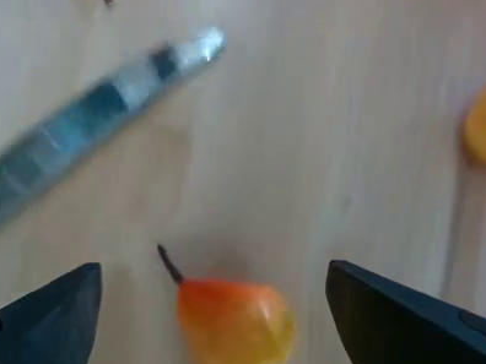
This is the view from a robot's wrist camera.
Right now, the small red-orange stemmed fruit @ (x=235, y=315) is 10 millimeters from the gripper tips.
